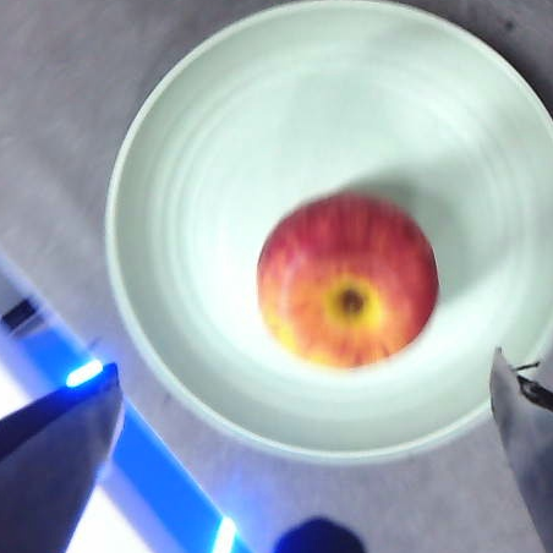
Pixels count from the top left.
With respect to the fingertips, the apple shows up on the right side of the frame.
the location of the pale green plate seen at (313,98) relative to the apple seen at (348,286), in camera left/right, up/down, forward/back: 1.2 centimetres left, 8.2 centimetres up and 4.3 centimetres forward
